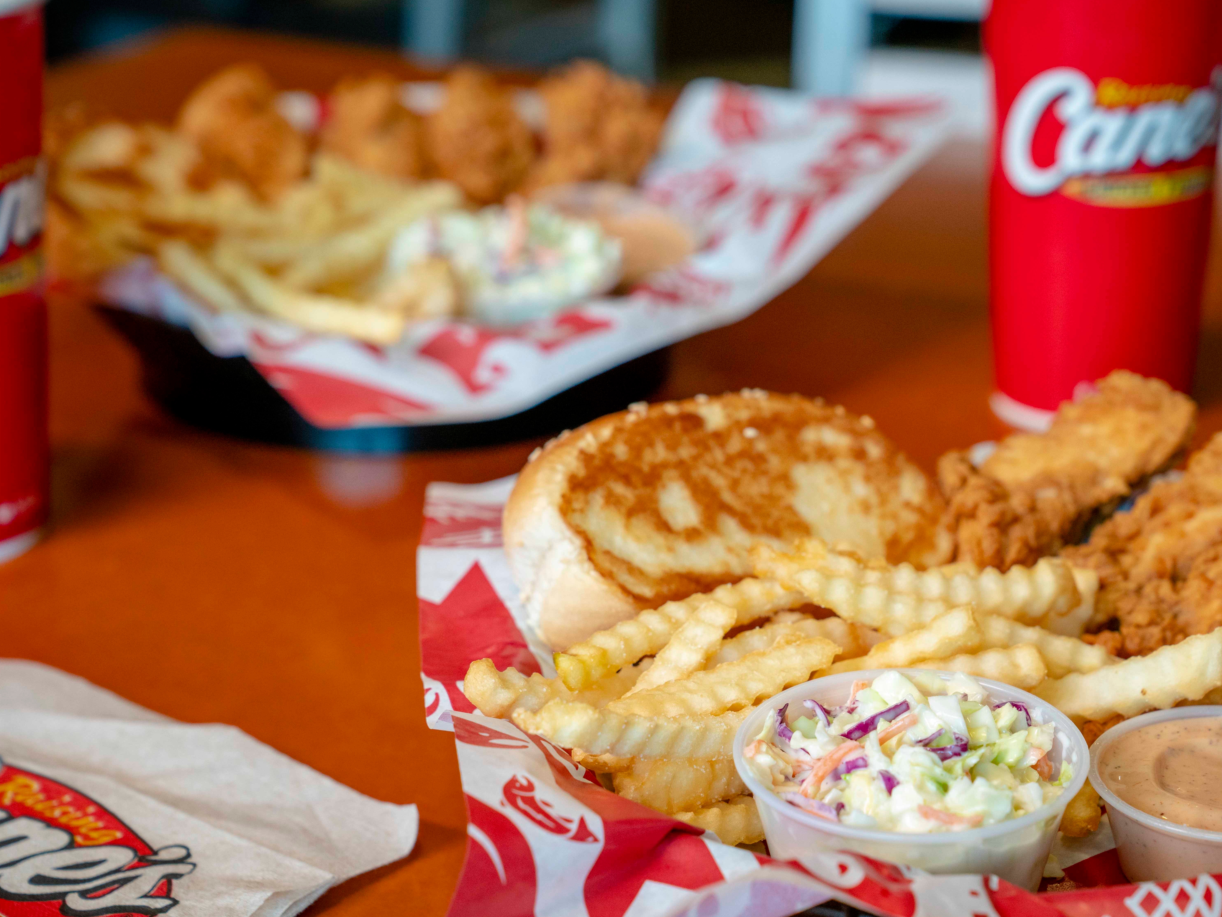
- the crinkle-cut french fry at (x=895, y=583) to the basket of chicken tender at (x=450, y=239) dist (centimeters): 28.0
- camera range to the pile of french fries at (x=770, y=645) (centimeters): 49.7
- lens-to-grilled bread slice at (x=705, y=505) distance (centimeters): 54.1
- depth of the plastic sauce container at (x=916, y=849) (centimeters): 42.5
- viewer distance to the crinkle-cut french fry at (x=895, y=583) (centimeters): 49.1
